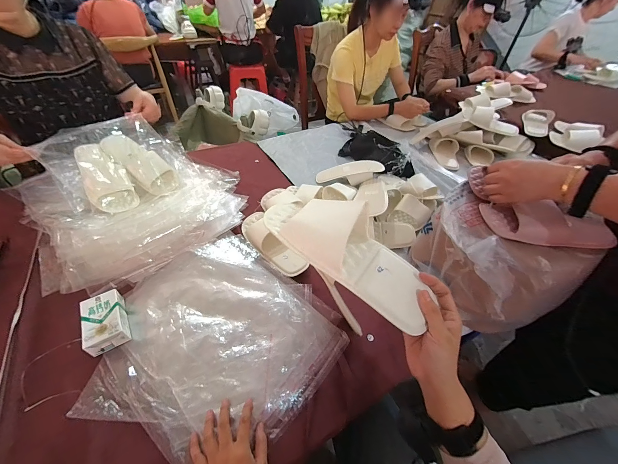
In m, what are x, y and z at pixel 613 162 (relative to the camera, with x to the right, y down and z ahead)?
(0.631, -0.143, 0.562)

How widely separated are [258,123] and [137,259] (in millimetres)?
804

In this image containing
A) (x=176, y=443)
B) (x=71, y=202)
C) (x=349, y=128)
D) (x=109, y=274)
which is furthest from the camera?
(x=349, y=128)

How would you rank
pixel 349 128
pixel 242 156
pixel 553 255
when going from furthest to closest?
pixel 349 128, pixel 242 156, pixel 553 255

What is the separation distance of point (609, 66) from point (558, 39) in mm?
292

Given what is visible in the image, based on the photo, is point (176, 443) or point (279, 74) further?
point (279, 74)

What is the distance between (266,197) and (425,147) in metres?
0.678

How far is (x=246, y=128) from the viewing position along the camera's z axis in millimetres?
1185

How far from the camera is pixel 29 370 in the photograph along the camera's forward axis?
47.4 cm

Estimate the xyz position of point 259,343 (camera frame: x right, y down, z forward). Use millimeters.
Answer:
(-95, 215, 525)

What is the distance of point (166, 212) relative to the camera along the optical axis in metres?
0.658

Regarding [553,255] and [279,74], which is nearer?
[553,255]

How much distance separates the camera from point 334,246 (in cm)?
33.7

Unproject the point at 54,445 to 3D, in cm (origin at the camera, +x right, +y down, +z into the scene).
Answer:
(-38.2, 32.1, 40.7)

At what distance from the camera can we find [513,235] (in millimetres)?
491

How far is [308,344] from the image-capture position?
0.533 m

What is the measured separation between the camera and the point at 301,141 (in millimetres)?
1091

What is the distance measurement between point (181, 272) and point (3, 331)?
1.047ft

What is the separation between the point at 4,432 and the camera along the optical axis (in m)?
0.413

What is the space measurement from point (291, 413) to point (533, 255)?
1.652 ft

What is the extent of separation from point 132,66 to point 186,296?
77.62 inches

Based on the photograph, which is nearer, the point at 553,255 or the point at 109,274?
the point at 553,255

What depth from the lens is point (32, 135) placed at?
813 millimetres
